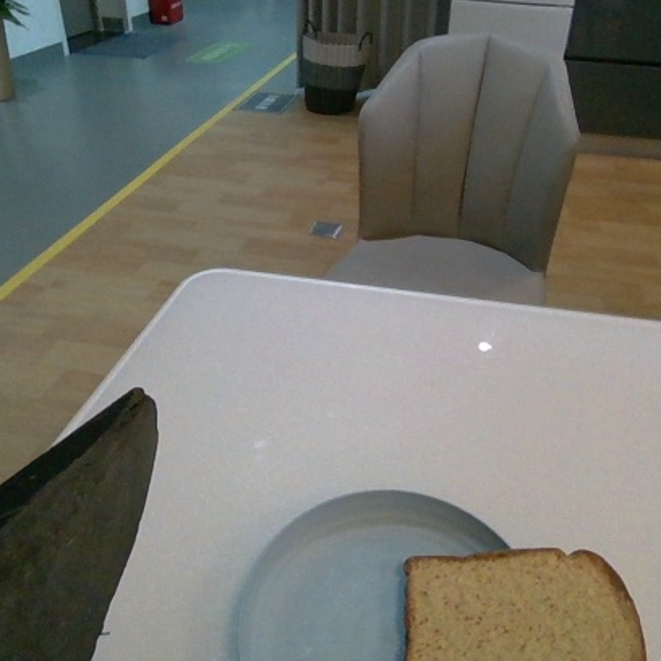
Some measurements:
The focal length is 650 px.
> Where in the image can you see a plate?
329,579
